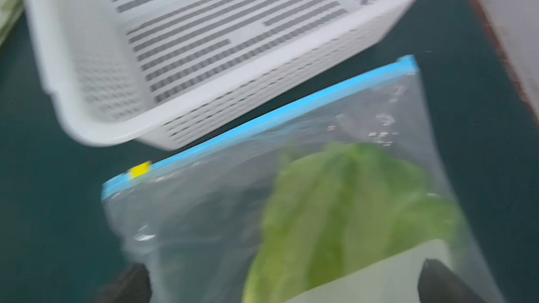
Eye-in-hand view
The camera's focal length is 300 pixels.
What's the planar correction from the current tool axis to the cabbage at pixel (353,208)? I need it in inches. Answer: Move the gripper 1.8 in right and 1.6 in down.
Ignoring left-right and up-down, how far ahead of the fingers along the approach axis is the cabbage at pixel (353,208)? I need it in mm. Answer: 74 mm ahead.
